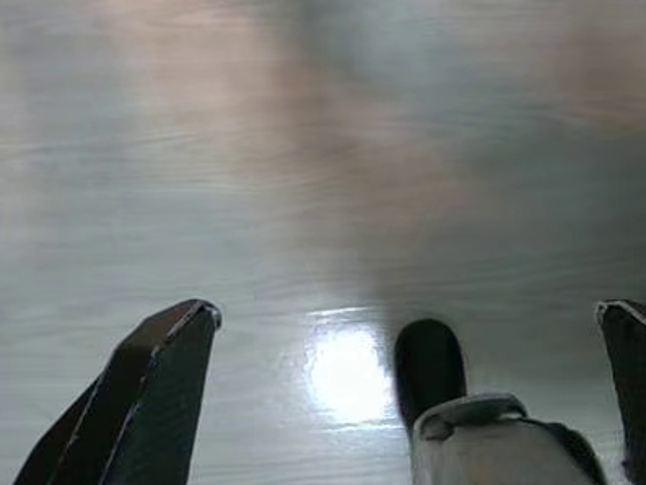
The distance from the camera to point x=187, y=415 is 4in.
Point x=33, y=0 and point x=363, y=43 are 13in apart.
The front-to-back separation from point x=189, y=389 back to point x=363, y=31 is 22in.
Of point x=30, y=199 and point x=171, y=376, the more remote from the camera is point x=30, y=199.
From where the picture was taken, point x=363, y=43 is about 26in away.
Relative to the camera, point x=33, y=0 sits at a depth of 26in.
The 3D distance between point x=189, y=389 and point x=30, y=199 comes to 26in.
